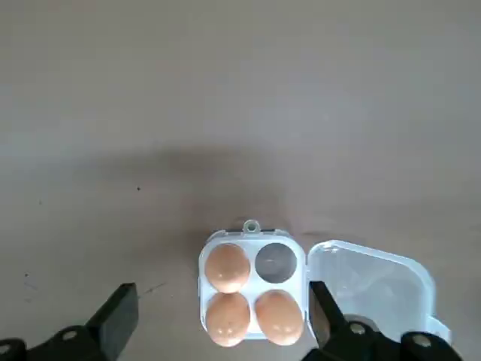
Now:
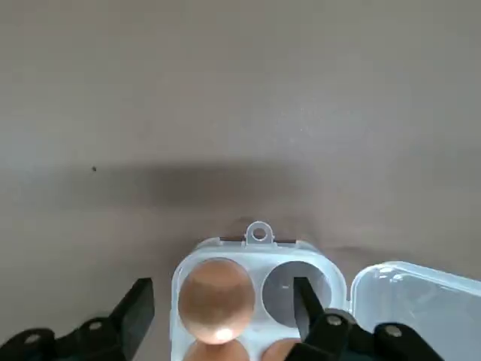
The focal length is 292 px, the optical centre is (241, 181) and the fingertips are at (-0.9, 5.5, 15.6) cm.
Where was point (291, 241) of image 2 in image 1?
[272, 229]
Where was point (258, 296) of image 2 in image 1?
[252, 266]
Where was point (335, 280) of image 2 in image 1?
[299, 254]
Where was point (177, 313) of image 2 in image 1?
[204, 277]
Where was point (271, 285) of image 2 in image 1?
[260, 258]
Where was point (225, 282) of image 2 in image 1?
[231, 259]
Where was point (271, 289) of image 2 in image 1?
[260, 261]
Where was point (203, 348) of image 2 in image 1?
[221, 296]
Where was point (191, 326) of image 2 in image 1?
[213, 284]
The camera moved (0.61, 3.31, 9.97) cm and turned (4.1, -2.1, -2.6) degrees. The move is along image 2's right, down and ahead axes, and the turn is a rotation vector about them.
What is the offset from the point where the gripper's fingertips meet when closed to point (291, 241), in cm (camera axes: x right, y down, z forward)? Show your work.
In image 1: (272, 229)
Lens distortion: small
Corrected for the turn = (272, 229) rotated by (-4.1, 2.1, 2.6) degrees = (281, 253)
Disparity in y = 253 - 241 = 12 px
Pixels from centre = 253 - 181 = 72 px
Depth = (focal length × move down - pixels from centre × move ahead) / disparity = (292 × 3.31 - 72 × 9.97) / 12 = (966.52 - 717.84) / 12 = 248.68 / 12 = 20.7 cm
Right of the camera = (x - centre x) × depth / focal length = (291 - 241) × 20.7 / 292 = 3.5 cm
Down from the camera = (y - centre y) × depth / focal length = (241 - 181) × 20.7 / 292 = 4.3 cm
From the fingertips = (right, down, depth) - fingertips = (3.5, 4.3, 20.7) - (-0.9, 5.5, 15.6) = (4.4, -1.2, 5.1) cm
Would closing now pinch that exact spot? no
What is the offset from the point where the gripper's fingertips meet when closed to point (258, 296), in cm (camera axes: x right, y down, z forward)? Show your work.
In image 1: (252, 266)
Lens distortion: small
Corrected for the turn = (252, 266) rotated by (-4.1, 2.1, 2.6) degrees = (259, 290)
Disparity in y = 290 - 296 = -6 px, too small to triangulate
Depth by eye ≈ 17.6 cm
Right of the camera = (x - centre x) × depth / focal length = (258 - 241) × 17.6 / 292 = 1.0 cm
Down from the camera = (y - centre y) × depth / focal length = (296 - 181) × 17.6 / 292 = 6.9 cm
From the fingertips = (right, down, depth) - fingertips = (1.0, 6.9, 17.6) - (-0.9, 5.5, 15.6) = (1.9, 1.4, 2.0) cm
Would closing now pinch that exact spot? no
